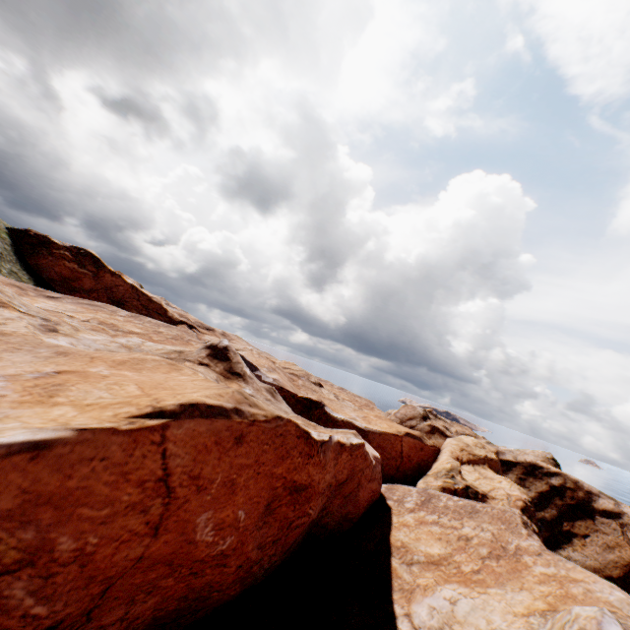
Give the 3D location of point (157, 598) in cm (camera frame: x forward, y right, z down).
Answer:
(950, -476, 854)

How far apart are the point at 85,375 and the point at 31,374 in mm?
1242

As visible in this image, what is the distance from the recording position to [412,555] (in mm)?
17922

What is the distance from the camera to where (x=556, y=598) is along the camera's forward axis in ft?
46.8

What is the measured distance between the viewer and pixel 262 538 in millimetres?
12492

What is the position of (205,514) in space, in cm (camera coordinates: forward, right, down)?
(927, -323, 586)

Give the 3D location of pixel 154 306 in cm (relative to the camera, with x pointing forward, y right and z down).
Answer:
(5125, -2619, -136)

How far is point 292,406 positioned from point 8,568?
28.8 metres

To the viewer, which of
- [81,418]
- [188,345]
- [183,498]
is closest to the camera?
[81,418]

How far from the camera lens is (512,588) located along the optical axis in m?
15.2

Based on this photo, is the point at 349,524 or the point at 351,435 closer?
the point at 351,435

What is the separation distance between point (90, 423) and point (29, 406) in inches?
73.5

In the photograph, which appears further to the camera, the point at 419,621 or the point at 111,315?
the point at 111,315

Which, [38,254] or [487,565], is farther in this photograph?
[38,254]

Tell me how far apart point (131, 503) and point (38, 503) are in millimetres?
1892

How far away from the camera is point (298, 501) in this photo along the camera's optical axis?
1367 centimetres

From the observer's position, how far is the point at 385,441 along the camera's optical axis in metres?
33.5

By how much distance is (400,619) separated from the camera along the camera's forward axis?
13953 millimetres

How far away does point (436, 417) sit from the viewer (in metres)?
58.8

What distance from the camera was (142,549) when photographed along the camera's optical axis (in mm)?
8172

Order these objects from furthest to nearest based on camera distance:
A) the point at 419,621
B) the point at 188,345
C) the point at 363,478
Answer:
the point at 188,345
the point at 363,478
the point at 419,621

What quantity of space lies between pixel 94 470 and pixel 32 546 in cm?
167

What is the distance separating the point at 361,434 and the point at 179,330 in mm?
23209
